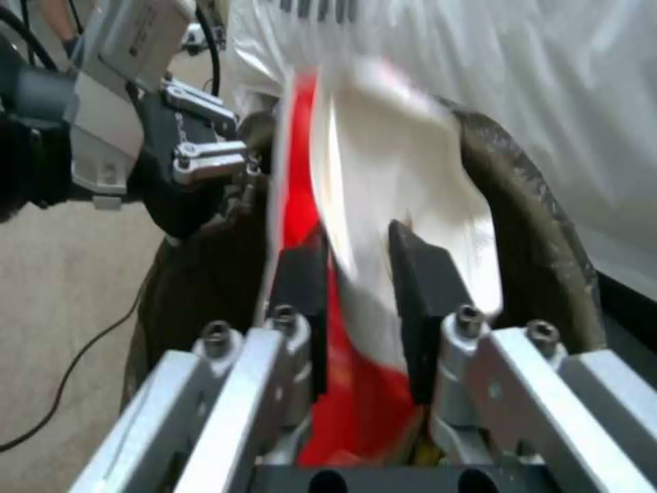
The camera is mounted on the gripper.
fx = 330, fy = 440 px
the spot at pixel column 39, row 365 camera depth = 72.3 cm.
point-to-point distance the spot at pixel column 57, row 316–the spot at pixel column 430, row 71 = 92.7 cm.
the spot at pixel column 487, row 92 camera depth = 40.8 cm.
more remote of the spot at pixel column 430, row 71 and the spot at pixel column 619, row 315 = The spot at pixel column 430, row 71.
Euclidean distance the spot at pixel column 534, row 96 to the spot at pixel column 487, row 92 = 5.7 cm.
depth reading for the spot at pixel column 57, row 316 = 80.3 cm.
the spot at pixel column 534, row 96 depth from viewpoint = 36.4 cm.
